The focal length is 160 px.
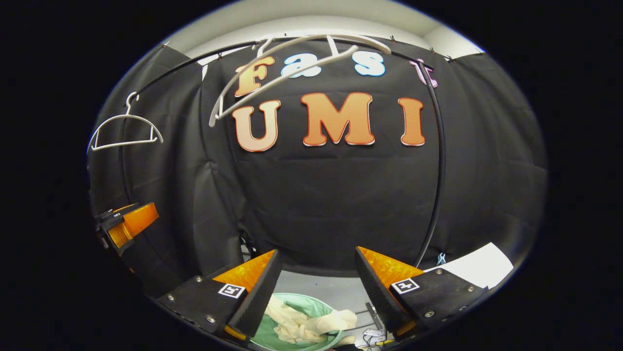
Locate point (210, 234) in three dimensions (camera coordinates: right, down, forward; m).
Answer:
(-0.675, 0.413, 0.801)

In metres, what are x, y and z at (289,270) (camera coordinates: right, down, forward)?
(-0.194, 0.882, 1.104)

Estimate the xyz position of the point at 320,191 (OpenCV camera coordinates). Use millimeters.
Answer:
(42, 77, 880)

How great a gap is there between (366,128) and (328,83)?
1.183 ft

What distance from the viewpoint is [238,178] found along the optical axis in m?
0.99

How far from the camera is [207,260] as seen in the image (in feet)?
2.34

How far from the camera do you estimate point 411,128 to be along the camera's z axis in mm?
699

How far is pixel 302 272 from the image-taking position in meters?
1.08

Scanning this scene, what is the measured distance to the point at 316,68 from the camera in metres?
0.70

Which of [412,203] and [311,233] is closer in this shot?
[412,203]

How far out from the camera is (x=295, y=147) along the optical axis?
83.1 cm

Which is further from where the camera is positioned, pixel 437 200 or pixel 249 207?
pixel 249 207

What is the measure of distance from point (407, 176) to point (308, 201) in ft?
1.99

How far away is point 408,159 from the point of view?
2.462ft

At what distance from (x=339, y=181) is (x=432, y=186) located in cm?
61.1

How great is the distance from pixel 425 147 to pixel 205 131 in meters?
1.42

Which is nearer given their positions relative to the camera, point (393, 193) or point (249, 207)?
point (393, 193)

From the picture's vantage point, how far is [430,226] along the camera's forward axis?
293mm

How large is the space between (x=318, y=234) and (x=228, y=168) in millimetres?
797

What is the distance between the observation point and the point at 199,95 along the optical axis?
753 mm

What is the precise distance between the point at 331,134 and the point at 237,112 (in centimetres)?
61.2

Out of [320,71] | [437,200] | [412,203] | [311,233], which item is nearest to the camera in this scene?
[437,200]

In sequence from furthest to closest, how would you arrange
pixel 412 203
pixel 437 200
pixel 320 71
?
pixel 412 203, pixel 320 71, pixel 437 200
